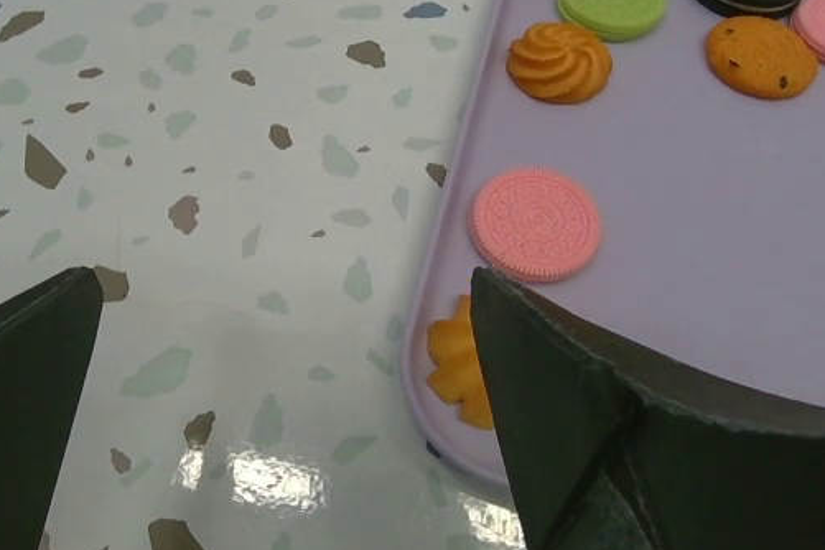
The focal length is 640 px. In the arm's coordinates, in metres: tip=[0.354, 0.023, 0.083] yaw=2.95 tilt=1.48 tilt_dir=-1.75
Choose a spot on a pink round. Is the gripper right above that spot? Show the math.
Pink round: at (536, 218)
Spot straight below the gripper: (311, 389)
Gap right in the picture ~ 0.079 m
Gap up in the picture ~ 0.053 m
Picture right, in the arm's axes = (cos(yaw), sin(yaw)) = (cos(2.95), sin(2.95)) = (-0.982, 0.190)
Picture up, in the arm's axes = (-sin(yaw), cos(yaw)) = (-0.190, -0.982)
Move = gap right * picture right + gap up * picture up = 0.079 * (-0.982, 0.190) + 0.053 * (-0.190, -0.982) = (-0.088, -0.037) m
Target = tip + move = (0.354, 0.023) + (-0.088, -0.037) = (0.266, -0.014) m
Length of the move = sqrt((-0.088)**2 + (-0.037)**2) = 0.095 m
Lined up (within 0.02 m)? 0.095 >= 0.02, so no
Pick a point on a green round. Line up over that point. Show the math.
Green round: at (616, 2)
Spot straight below the gripper: (311, 389)
Gap right in the picture ~ 0.136 m
Gap up in the picture ~ 0.160 m
Picture right, in the arm's axes = (cos(yaw), sin(yaw)) = (cos(2.95), sin(2.95)) = (-0.982, 0.190)
Picture up, in the arm's axes = (-sin(yaw), cos(yaw)) = (-0.190, -0.982)
Move = gap right * picture right + gap up * picture up = 0.136 * (-0.982, 0.190) + 0.160 * (-0.190, -0.982) = (-0.164, -0.131) m
Target = tip + move = (0.354, 0.023) + (-0.164, -0.131) = (0.190, -0.108) m
Length of the move = sqrt((-0.164)**2 + (-0.131)**2) = 0.210 m
Lined up already (within 0.02 m)? 0.210 >= 0.02, so no
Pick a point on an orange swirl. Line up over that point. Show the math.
Orange swirl: at (559, 61)
Spot straight below the gripper: (311, 389)
Gap right in the picture ~ 0.102 m
Gap up in the picture ~ 0.122 m
Picture right, in the arm's axes = (cos(yaw), sin(yaw)) = (cos(2.95), sin(2.95)) = (-0.982, 0.190)
Picture up, in the arm's axes = (-sin(yaw), cos(yaw)) = (-0.190, -0.982)
Move = gap right * picture right + gap up * picture up = 0.102 * (-0.982, 0.190) + 0.122 * (-0.190, -0.982) = (-0.123, -0.100) m
Target = tip + move = (0.354, 0.023) + (-0.123, -0.100) = (0.231, -0.077) m
Length of the move = sqrt((-0.123)**2 + (-0.100)**2) = 0.159 m
Lined up already (within 0.02 m)? 0.159 >= 0.02, so no
